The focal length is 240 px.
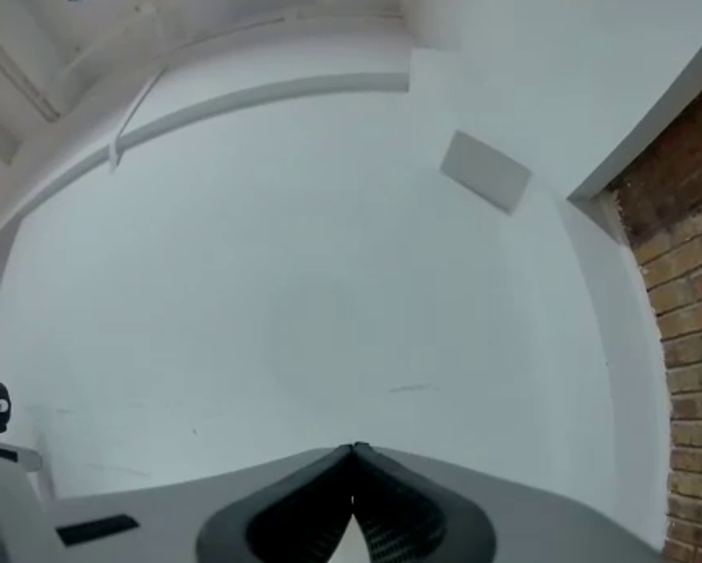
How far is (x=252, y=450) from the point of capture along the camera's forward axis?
39.7cm

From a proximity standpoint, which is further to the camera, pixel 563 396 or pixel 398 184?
pixel 398 184

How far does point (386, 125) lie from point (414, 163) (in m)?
0.196

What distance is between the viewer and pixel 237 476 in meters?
0.372

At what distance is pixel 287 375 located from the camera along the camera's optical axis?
45.7 cm

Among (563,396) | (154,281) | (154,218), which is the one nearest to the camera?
(563,396)

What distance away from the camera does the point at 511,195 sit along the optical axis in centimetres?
56.0

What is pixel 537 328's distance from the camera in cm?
47.6

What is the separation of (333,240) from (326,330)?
0.698 feet

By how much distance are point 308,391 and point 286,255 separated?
0.309 m

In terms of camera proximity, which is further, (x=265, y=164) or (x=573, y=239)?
(x=265, y=164)

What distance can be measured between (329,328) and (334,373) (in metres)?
0.093

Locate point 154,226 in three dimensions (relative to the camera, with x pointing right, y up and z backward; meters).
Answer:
(-0.578, 0.183, -0.627)

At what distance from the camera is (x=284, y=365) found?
466 mm

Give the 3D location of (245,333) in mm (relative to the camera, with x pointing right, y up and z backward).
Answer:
(-227, -106, -494)

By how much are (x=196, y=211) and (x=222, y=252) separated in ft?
0.603

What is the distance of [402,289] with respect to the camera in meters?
0.526

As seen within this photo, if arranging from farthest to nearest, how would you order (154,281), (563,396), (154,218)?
1. (154,218)
2. (154,281)
3. (563,396)

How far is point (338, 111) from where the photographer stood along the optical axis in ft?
2.616

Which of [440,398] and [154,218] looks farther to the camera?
[154,218]

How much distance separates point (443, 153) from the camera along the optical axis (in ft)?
2.082

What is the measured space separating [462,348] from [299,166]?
64.0cm

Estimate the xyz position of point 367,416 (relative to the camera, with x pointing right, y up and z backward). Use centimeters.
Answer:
(3.1, -25.6, -42.2)
